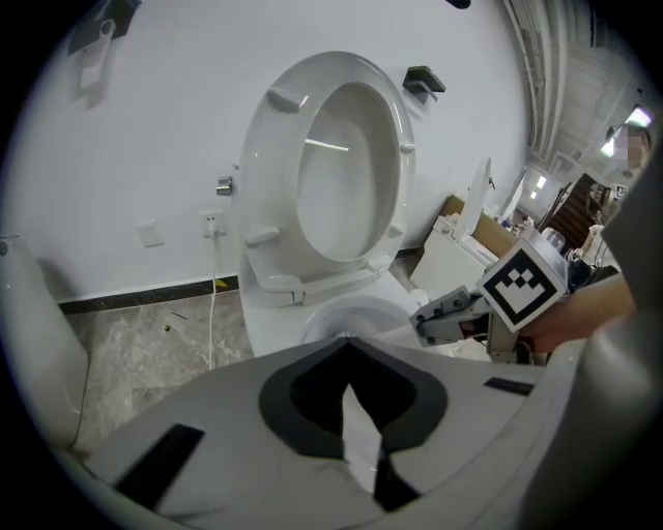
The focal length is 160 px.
The range from the camera to point [392, 288] is 40.0 centimetres.
The distance from the camera to point [439, 282] is 89.8 centimetres.
Looking through the camera, point [306, 304] is about 28.7 centimetres away.
Measured in 3D, the distance from point [455, 267] to point [310, 170] is 92.3 centimetres.
Measured in 3D, the distance from point [306, 304] to point [439, 282] is 91.8 centimetres.
